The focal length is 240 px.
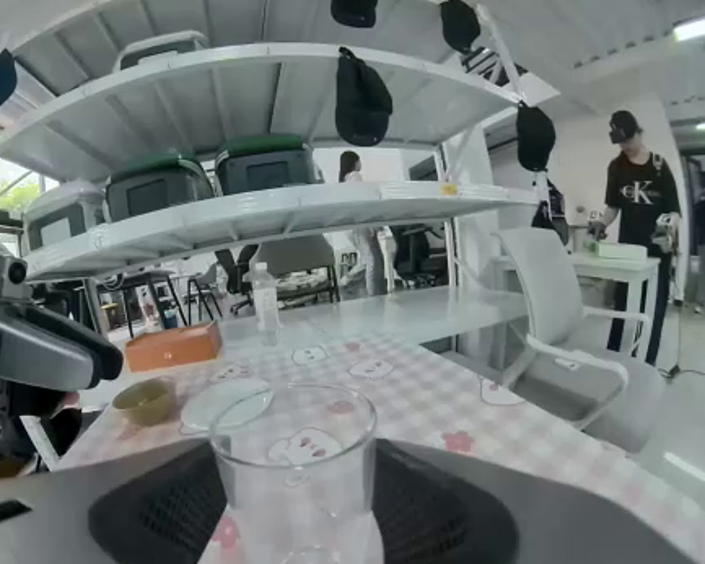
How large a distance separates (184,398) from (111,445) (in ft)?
0.518

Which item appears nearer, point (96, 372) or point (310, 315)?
point (96, 372)

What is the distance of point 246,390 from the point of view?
37.4 cm

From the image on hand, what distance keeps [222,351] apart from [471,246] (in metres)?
1.401

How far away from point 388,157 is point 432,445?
3.983 m

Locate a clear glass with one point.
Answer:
[293,481]

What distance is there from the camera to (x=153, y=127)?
0.649 meters

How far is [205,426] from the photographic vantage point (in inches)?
10.71

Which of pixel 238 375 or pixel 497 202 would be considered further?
pixel 497 202

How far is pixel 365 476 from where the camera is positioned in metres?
0.073

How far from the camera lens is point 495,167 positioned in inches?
171.00

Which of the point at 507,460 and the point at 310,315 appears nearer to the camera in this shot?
the point at 507,460

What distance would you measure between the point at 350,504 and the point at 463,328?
0.799 m

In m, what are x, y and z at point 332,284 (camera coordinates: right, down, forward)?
(-0.114, 0.013, 1.465)

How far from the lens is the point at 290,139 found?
2.248 ft

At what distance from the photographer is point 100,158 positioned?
0.628 meters

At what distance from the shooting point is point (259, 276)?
23.91 inches

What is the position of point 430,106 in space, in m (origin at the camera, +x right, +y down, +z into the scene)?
(0.347, -0.737, 0.958)
